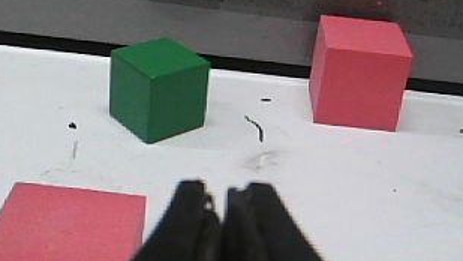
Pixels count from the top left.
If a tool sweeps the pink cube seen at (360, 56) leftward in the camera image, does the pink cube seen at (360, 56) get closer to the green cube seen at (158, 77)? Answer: yes
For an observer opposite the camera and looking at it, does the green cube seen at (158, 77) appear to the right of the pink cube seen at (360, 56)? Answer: yes
